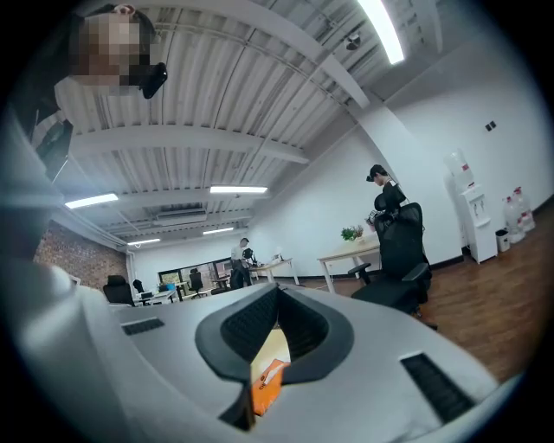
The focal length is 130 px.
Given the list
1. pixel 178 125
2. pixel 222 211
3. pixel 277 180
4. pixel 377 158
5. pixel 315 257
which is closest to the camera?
pixel 178 125

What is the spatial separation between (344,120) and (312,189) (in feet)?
5.092

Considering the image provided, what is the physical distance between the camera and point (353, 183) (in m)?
2.140

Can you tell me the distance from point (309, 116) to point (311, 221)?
2182 millimetres

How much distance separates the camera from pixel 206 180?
2.711 meters

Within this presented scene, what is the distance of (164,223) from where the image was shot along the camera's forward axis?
10.084ft

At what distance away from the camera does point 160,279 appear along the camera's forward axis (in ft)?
13.146

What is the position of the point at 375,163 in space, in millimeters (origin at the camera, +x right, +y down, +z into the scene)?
(1613, -920, 1767)

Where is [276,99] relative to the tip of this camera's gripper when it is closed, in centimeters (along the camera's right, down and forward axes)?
(-0.3, -172.7, 134.3)

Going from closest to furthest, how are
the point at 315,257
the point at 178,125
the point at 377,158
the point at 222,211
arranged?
the point at 178,125
the point at 377,158
the point at 315,257
the point at 222,211

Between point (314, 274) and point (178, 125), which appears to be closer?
point (178, 125)

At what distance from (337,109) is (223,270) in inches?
262.39

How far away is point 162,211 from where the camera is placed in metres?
3.112

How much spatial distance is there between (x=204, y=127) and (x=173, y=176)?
4.281 ft

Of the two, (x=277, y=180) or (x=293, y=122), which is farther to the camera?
(x=277, y=180)

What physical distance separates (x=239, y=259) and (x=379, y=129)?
373.3 cm

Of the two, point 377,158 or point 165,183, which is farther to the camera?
point 165,183

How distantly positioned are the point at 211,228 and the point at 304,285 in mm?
4145

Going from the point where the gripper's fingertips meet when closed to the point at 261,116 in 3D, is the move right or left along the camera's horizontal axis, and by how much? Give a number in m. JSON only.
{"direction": "left", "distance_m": 0.229}

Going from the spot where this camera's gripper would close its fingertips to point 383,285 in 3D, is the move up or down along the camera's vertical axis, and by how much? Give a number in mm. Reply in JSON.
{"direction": "down", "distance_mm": 505}

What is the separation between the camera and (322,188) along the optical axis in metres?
2.684

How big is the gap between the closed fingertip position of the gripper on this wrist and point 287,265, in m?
4.215

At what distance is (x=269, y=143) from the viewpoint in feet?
7.081

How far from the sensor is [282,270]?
14.158 ft

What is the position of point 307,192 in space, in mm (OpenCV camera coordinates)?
(720, -625, 3023)

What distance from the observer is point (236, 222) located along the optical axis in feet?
17.920

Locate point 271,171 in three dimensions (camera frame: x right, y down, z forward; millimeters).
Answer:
(-152, -1214, 3254)
